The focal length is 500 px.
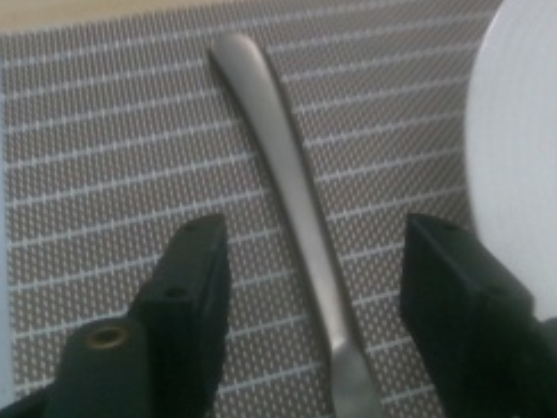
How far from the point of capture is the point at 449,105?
16.0cm

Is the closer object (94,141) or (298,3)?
(94,141)

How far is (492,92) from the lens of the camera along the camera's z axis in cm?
12.0

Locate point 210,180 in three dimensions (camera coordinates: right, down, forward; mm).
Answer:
(-20, -8, 143)

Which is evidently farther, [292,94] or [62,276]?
[292,94]

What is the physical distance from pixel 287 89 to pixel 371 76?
28 millimetres

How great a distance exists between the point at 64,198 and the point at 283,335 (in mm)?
72

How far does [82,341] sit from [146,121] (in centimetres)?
9.4

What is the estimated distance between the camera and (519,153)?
116 mm

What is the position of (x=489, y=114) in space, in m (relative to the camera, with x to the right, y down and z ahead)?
(0.050, -0.022, 0.117)

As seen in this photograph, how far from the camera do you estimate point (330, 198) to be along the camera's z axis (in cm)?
14.3

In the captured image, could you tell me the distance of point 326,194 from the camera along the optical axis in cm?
14.4

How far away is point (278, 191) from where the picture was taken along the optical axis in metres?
0.141

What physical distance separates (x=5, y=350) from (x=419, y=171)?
0.404ft

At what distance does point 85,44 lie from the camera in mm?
160

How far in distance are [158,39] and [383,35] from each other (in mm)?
75

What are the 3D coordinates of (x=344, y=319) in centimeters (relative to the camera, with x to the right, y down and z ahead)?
(1.7, 2.8, 12.6)

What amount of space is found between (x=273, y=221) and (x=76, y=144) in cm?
6.3

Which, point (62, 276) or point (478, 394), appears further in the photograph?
point (62, 276)

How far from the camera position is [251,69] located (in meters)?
0.157

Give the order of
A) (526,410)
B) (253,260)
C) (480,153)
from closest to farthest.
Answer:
(526,410)
(480,153)
(253,260)

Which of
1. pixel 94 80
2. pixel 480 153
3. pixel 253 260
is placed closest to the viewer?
pixel 480 153

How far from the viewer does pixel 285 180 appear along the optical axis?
142 mm
